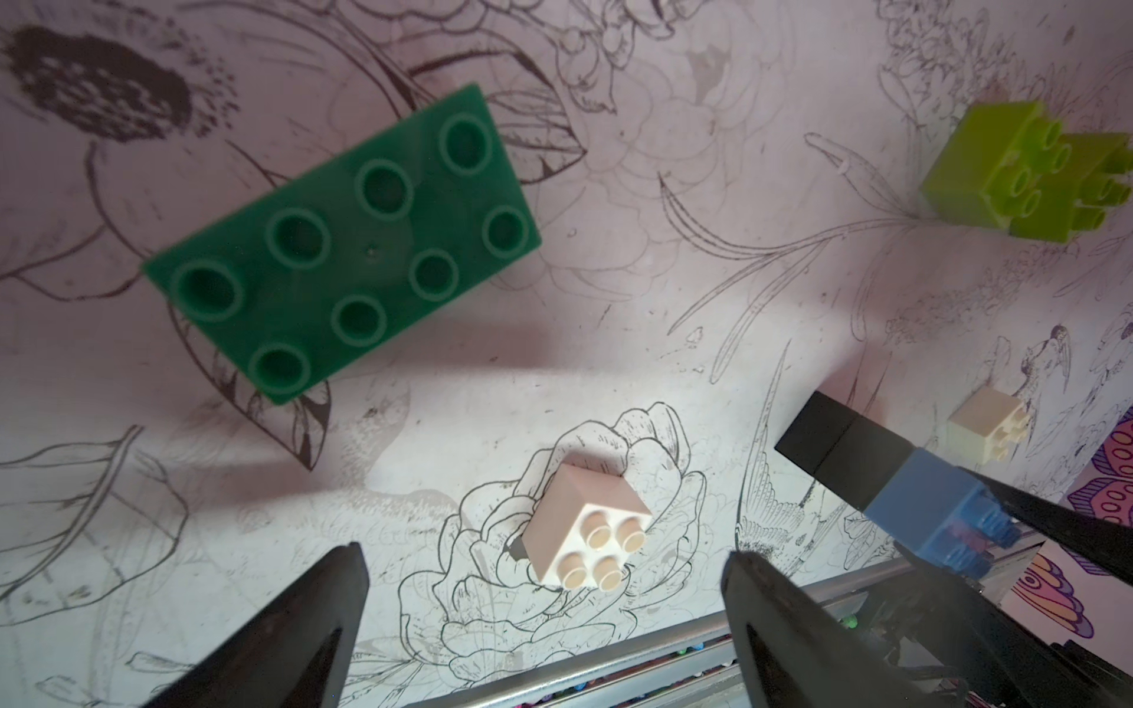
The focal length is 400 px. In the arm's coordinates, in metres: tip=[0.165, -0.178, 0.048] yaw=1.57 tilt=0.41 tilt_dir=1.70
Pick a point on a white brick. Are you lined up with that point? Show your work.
White brick: at (586, 527)
Going straight down, the gripper lands at: (499, 465)
Error right in the picture ≈ 0.021 m
Error up in the picture ≈ -0.014 m
Picture right, in the arm's axes = (cos(yaw), sin(yaw)) = (cos(1.57), sin(1.57)) = (0.001, 1.000)
Picture up, in the arm's axes = (-sin(yaw), cos(yaw)) = (-1.000, 0.001)
Move = error right · picture right + error up · picture up = 0.021 · (0.001, 1.000) + (-0.014) · (-1.000, 0.001) = (0.014, 0.021) m
Goal = tip + move = (0.165, -0.178) + (0.014, 0.021) = (0.179, -0.157) m
Distance to move = √(0.014² + 0.021²) = 0.025 m
Lined up (within 0.02 m)? 0.025 ≥ 0.02, so no
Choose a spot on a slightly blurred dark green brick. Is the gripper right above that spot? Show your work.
Slightly blurred dark green brick: at (343, 245)
Going straight down, the gripper lands at: (499, 465)
Error right in the picture ≈ -0.031 m
Error up in the picture ≈ 0.072 m
Picture right, in the arm's axes = (cos(yaw), sin(yaw)) = (cos(1.57), sin(1.57)) = (0.001, 1.000)
Picture up, in the arm's axes = (-sin(yaw), cos(yaw)) = (-1.000, 0.001)
Move = error right · picture right + error up · picture up = -0.031 · (0.001, 1.000) + 0.072 · (-1.000, 0.001) = (-0.072, -0.031) m
Goal = tip + move = (0.165, -0.178) + (-0.072, -0.031) = (0.093, -0.209) m
Distance to move = √((-0.072)² + (-0.031)²) = 0.078 m
Lined up (within 0.02 m)? 0.078 ≥ 0.02, so no
